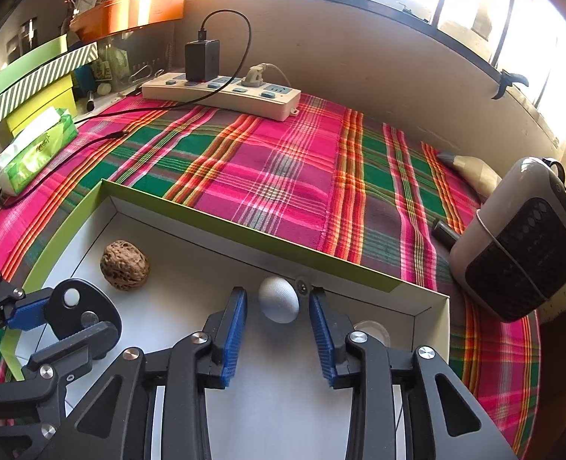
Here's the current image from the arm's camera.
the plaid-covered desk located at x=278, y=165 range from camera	20.6 centimetres.
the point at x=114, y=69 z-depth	28.0 centimetres.
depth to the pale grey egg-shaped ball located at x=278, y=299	10.7 centimetres.
